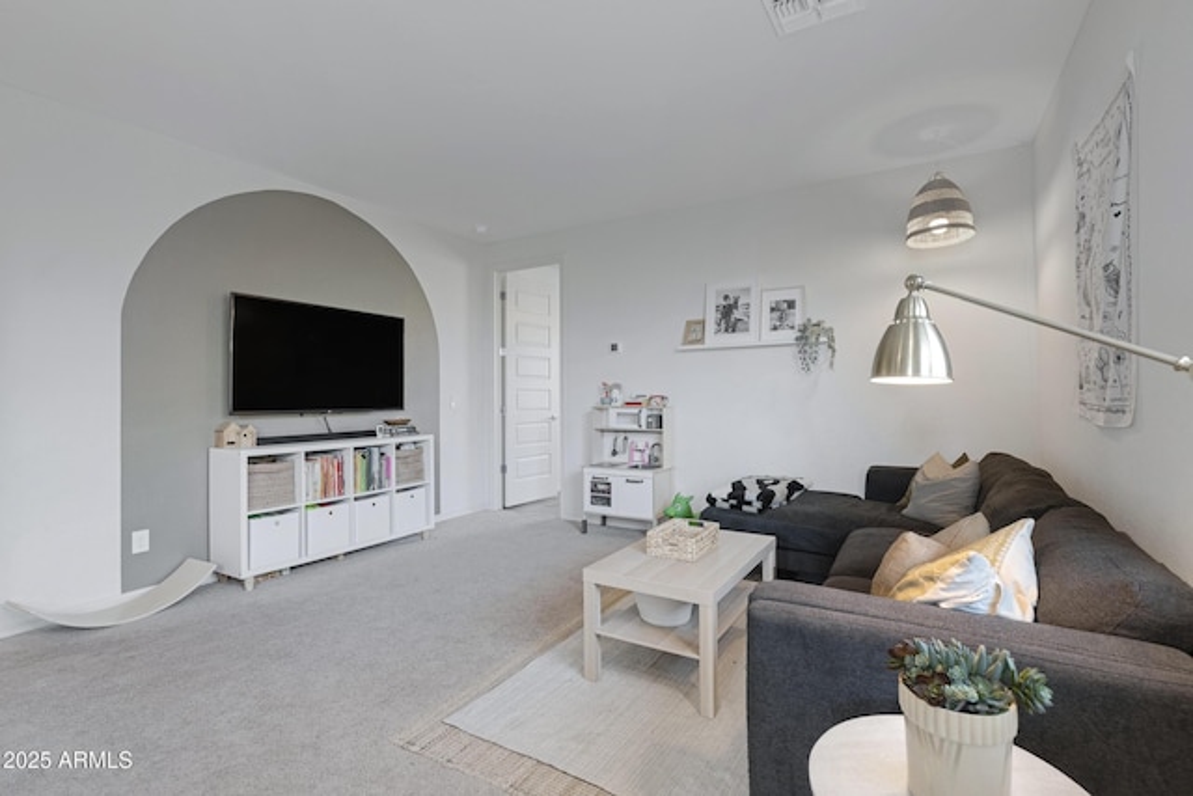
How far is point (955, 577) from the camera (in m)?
1.255
